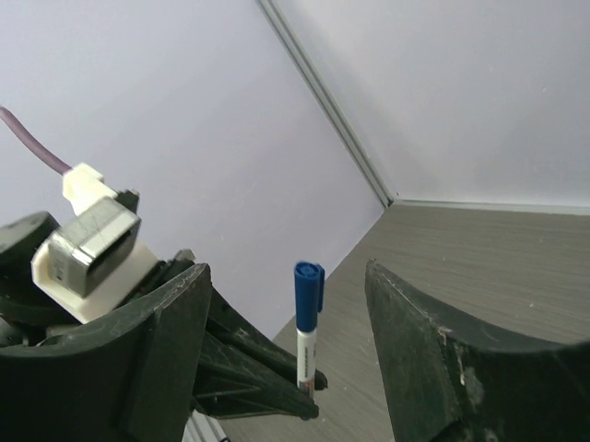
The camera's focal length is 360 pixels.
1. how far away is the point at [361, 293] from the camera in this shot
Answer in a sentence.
The point at [361, 293] sits 81.7 centimetres from the camera.
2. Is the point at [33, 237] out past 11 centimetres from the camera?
Yes
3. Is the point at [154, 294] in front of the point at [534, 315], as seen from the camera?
Yes
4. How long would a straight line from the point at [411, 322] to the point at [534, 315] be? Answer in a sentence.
The Euclidean distance from the point at [411, 322] to the point at [534, 315] measures 58.1 centimetres.
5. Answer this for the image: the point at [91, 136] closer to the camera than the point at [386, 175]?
Yes
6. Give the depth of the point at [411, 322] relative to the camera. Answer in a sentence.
The camera sees the point at [411, 322] at a depth of 9.0 centimetres.
